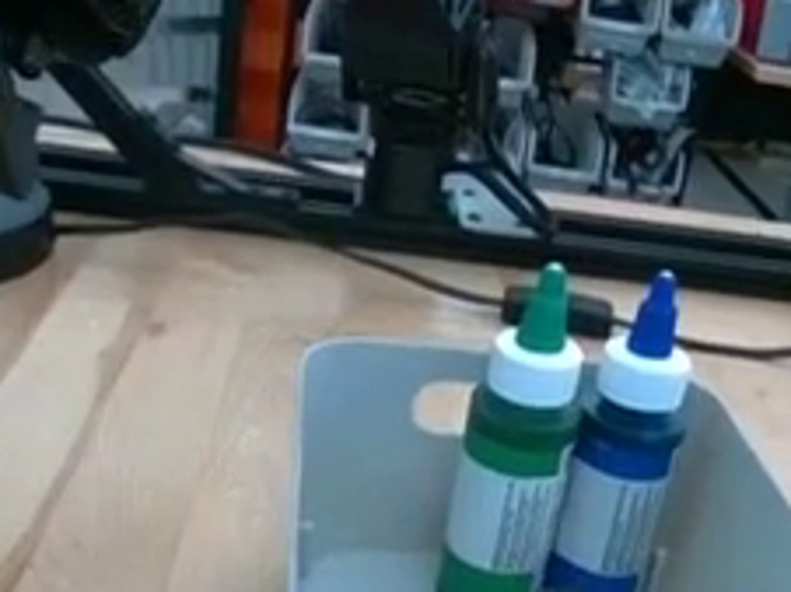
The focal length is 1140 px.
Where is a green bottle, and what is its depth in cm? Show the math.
Position in the image: (526, 415)
Endpoints: (467, 431), (569, 454)
Size in the image = sqrt((569 - 467)**2 + (454 - 431)**2) = 105 px
Actual size ~ 3.2 cm
Distance = focal length * actual size / size in the image = 1140 * 3.2 / 105 = 34.7 cm
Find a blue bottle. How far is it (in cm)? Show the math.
Position in the image: (635, 418)
Endpoints: (583, 429), (674, 454)
Size in the image = sqrt((674 - 583)**2 + (454 - 429)**2) = 94 px
Actual size ~ 2.9 cm
Distance = focal length * actual size / size in the image = 1140 * 2.9 / 94 = 35.2 cm
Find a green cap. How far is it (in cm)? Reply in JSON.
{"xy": [540, 334], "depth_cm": 33.3}
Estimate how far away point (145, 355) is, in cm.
52.8
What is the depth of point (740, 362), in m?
0.618
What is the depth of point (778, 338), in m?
0.657
